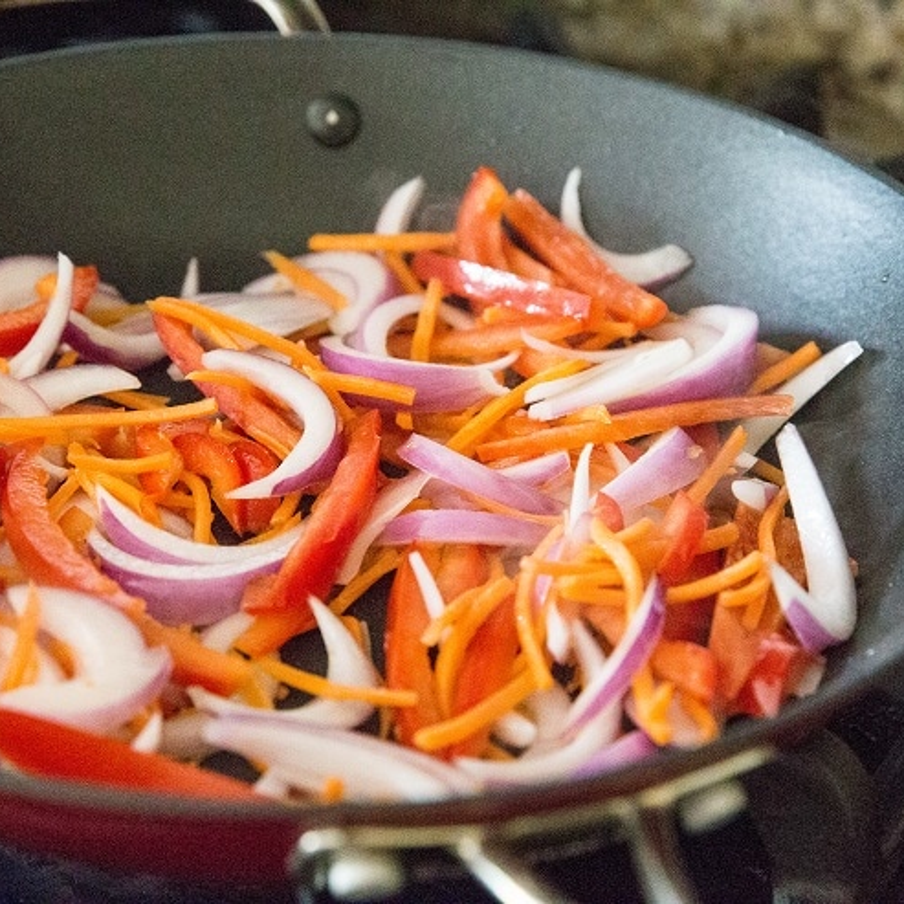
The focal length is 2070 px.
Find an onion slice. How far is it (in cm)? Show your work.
Pixel: (334, 760)
Edge pixels: (206, 730), (477, 789)
Apparent span = sqrt((477 - 206)**2 + (789 - 730)**2) = 277 px
True span ~ 5.4 cm
Depth = focal length * true span / apparent span = 2070 * 5.4 / 277 = 40.4 cm
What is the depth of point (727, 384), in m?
0.50
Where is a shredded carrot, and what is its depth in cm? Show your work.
Pixel: (633, 426)
Edge pixels: (475, 452), (791, 400)
Apparent span = sqrt((791 - 475)**2 + (452 - 400)**2) = 320 px
True span ~ 7.5 cm
Depth = focal length * true span / apparent span = 2070 * 7.5 / 320 = 48.5 cm
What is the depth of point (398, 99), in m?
0.56
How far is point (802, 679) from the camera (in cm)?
43.5
